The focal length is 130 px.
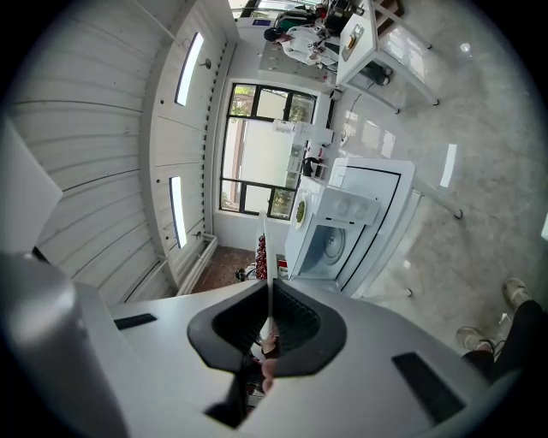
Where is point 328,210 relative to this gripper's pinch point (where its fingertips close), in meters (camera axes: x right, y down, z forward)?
(0.185, -0.081, 0.298)

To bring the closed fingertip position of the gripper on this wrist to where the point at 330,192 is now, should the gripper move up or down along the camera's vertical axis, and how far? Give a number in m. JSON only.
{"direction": "up", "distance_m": 0.135}

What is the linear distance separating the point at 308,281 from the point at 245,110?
3.946 metres

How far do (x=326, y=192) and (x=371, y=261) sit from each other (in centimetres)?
33.9

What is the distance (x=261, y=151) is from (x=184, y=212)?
2.444 metres

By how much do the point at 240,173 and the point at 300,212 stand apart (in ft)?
10.977

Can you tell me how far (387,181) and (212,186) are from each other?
3.687m

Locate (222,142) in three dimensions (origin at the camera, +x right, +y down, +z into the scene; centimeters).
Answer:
(-137.7, -202.7, 302.7)

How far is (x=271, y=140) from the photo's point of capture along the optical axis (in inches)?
123.13

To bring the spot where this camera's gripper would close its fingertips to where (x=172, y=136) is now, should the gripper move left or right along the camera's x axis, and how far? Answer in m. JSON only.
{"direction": "left", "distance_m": 1.690}

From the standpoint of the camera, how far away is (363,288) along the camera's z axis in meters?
0.627

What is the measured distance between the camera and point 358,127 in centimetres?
160.7

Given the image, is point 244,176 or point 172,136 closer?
point 172,136

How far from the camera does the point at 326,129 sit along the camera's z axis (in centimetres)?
240.9

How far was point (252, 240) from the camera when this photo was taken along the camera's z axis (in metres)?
3.989

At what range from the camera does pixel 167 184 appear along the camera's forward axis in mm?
1828

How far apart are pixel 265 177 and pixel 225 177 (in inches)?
44.83

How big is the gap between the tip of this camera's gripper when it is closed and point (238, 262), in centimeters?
384.8

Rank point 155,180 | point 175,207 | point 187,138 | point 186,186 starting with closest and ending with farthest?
point 155,180 < point 175,207 < point 187,138 < point 186,186

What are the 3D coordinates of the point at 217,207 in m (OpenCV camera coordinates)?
(-1.697, -0.327, 3.672)

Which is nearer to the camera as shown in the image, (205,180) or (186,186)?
(186,186)

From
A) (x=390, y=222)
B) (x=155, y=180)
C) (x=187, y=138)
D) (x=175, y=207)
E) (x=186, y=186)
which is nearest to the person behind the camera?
(x=390, y=222)

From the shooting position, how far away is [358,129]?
1612mm

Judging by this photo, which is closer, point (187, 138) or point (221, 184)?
point (187, 138)

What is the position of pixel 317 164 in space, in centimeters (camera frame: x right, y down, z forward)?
(93.3, -116.0, 259.6)

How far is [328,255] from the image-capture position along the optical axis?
665 mm

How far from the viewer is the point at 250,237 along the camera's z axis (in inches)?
155.18
